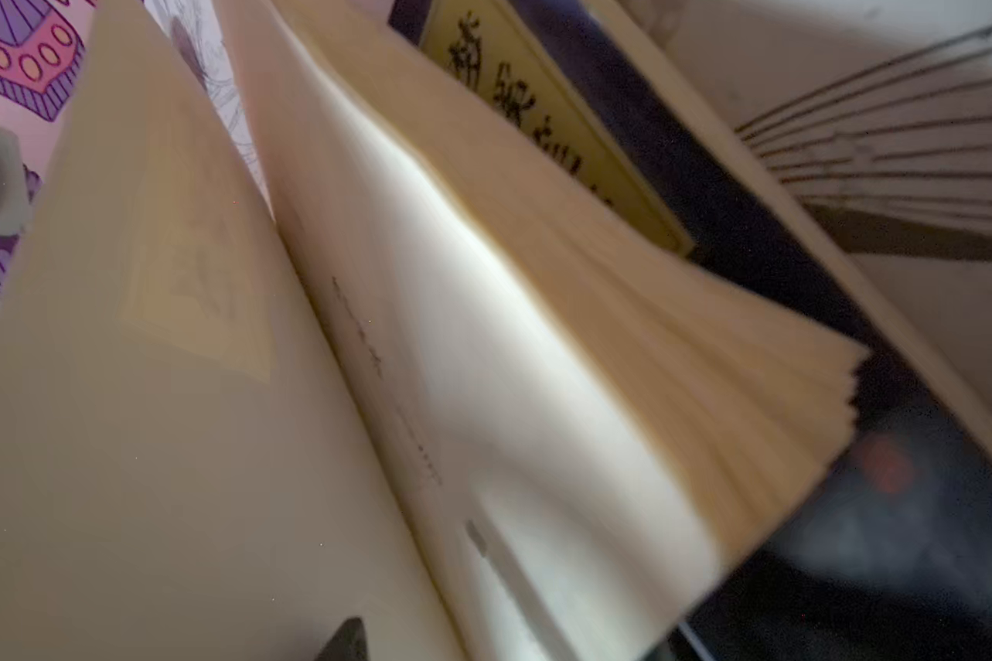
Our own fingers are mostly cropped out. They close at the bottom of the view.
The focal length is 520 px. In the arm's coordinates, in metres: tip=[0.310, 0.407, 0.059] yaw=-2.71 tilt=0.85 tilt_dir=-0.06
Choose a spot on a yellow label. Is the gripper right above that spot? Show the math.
Yellow label: at (463, 16)
Going straight down, the gripper lands at: (538, 621)
Gap right in the picture ≈ -0.044 m
Gap up in the picture ≈ 0.127 m
Picture right, in the arm's axes = (cos(yaw), sin(yaw)) = (cos(-2.71), sin(-2.71)) = (-0.908, -0.418)
Picture up, in the arm's axes = (-sin(yaw), cos(yaw)) = (0.418, -0.908)
Move = gap right · picture right + gap up · picture up = -0.044 · (-0.908, -0.418) + 0.127 · (0.418, -0.908) = (0.093, -0.097) m
Goal = tip + move = (0.310, 0.407) + (0.093, -0.097) = (0.403, 0.310) m
Length of the move = √(0.093² + (-0.097)²) = 0.134 m
Lined up (within 0.02 m)? 0.134 ≥ 0.02, so no
